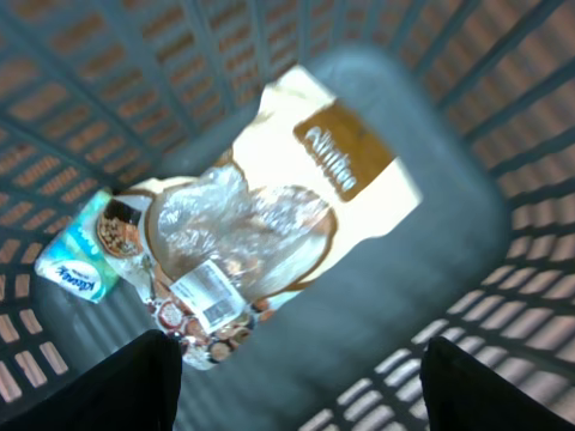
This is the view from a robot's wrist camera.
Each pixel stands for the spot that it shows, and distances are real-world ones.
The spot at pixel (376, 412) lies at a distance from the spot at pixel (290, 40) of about 25.7 cm.
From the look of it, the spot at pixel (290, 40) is 27.4 cm from the camera.
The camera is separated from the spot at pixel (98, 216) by 27.9 cm.
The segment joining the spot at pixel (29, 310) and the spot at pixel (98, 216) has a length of 8.4 cm.
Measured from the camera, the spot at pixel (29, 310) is 27.9 cm away.
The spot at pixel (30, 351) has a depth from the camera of 25.9 cm.
